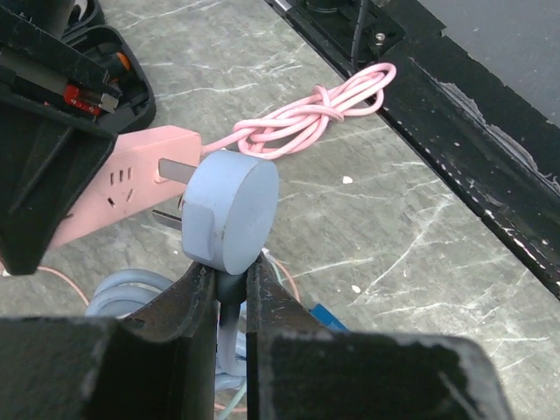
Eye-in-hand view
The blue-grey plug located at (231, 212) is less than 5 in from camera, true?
Yes.
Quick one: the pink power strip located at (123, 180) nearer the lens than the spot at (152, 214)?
Yes.
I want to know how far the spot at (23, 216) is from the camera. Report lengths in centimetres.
About 15.2 cm from the camera.
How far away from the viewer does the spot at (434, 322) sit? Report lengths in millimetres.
336 mm from the camera.
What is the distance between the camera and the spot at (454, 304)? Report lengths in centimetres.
Maybe 34.1 cm.
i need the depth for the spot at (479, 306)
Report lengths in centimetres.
Maybe 34.0 cm.
